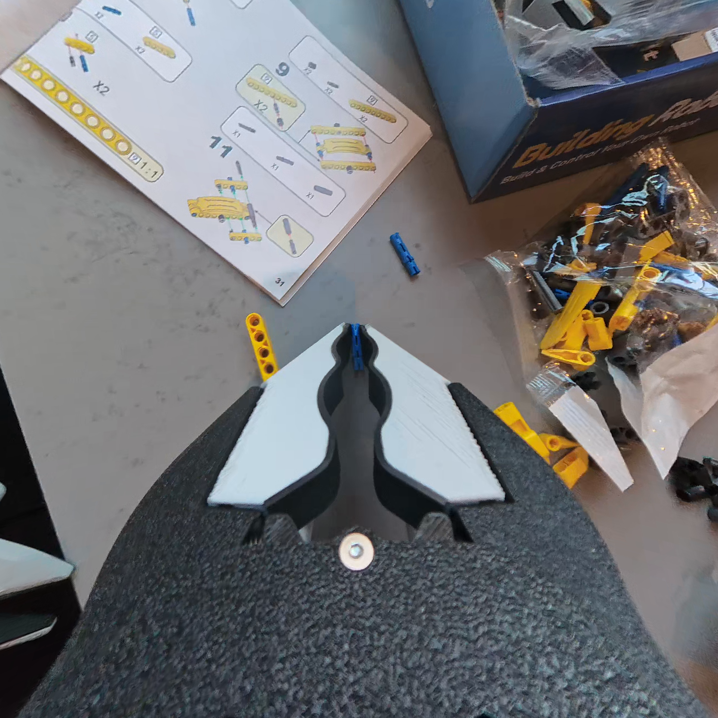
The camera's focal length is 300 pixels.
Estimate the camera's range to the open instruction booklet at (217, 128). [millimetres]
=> Around 154 mm.
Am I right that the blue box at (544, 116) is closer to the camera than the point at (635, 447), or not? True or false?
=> True.
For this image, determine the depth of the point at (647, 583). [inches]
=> Around 6.0 in.
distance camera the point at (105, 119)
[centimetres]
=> Around 14.6 cm.
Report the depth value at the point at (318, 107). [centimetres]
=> Around 16.1 cm.
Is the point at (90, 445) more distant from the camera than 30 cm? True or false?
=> False.
